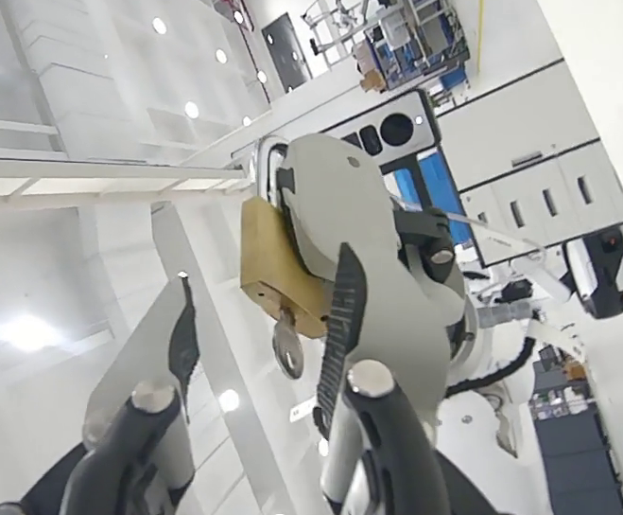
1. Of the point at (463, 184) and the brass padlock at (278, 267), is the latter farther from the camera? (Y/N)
N
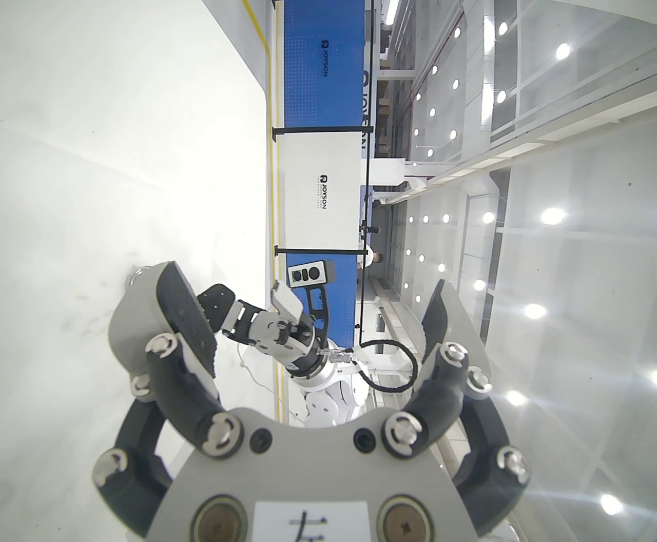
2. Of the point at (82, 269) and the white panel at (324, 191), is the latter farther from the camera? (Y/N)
Y
